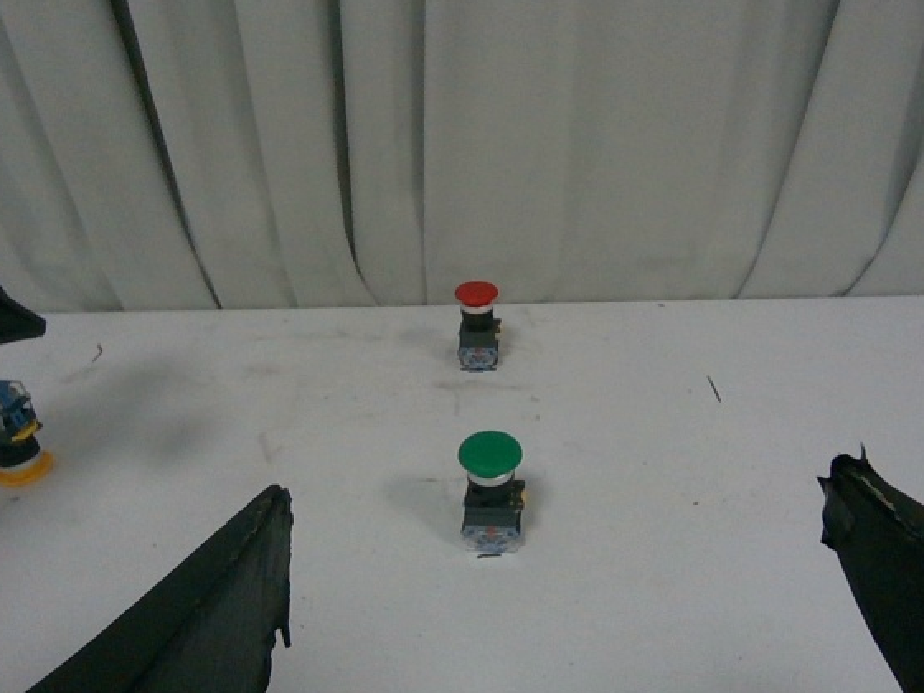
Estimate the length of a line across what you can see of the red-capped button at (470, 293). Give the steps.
Real size: about 3.6 cm
Endpoints: (456, 293), (497, 293)
Apparent size = 497 - 456 = 41 px
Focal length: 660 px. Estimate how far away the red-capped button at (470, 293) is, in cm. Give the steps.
Depth = focal length * real size / apparent size = 660 * 3.6 / 41 = 58.0 cm
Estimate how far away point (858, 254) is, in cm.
66.5
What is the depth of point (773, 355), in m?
0.615
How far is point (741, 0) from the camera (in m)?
0.532
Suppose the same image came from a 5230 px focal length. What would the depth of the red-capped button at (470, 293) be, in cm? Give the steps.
Depth = focal length * real size / apparent size = 5230 * 3.6 / 41 = 459.2 cm
